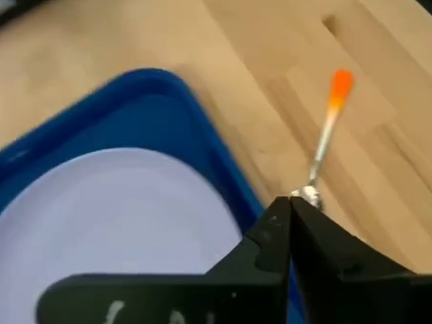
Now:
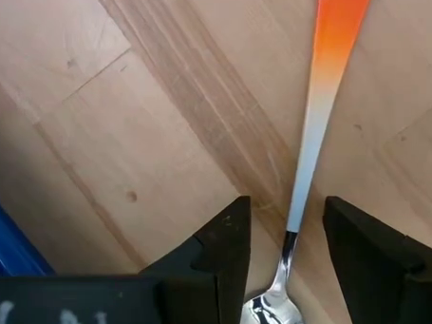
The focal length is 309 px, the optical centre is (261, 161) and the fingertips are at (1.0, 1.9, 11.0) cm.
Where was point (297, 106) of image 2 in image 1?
[323, 119]
